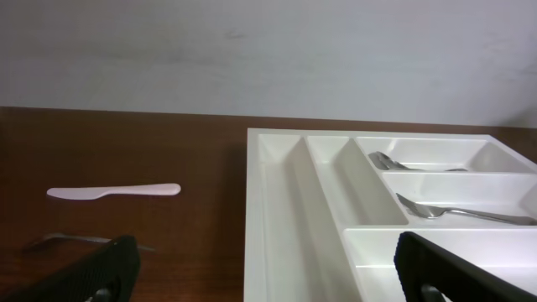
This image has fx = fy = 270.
For someone opposite the camera, to bring the metal handle located at <523, 219> closer to the fork located at <425, 210>, should I say move it to your left or right?
Right.
If this photo were printed and then turned round through a half circle, which side would the metal handle located at <523, 219> be on, right or left?
Left.
Counting everything to the gripper's right as seen by the camera, is the fork located at <425, 210> one of the things counted?
Yes.
Scanning this photo from top to bottom, which of the fork located at <425, 210> or the thin metal utensil located at <392, 164> do you reach last?
The fork.
